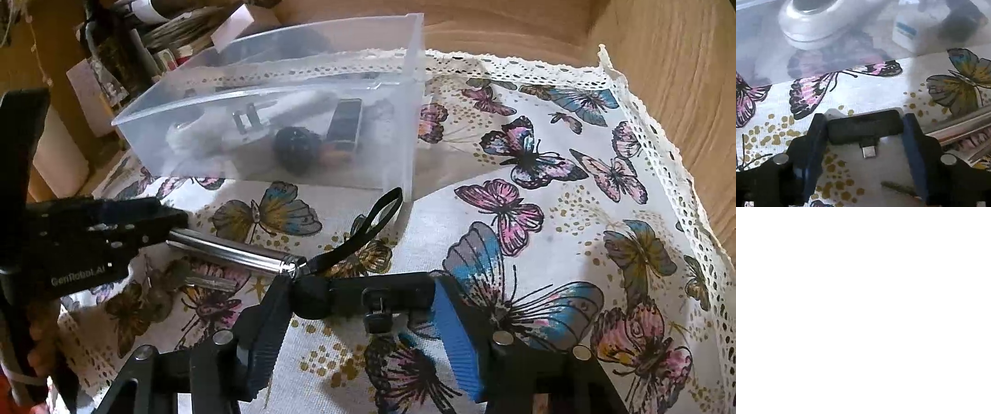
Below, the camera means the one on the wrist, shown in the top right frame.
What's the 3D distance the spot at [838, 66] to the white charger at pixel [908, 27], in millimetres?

53

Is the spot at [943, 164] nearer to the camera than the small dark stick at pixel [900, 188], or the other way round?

spot at [943, 164]

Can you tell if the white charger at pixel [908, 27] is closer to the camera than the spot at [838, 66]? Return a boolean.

True

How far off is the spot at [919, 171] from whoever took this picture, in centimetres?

8.3

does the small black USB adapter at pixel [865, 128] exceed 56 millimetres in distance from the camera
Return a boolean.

True

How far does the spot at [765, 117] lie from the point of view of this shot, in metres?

0.126

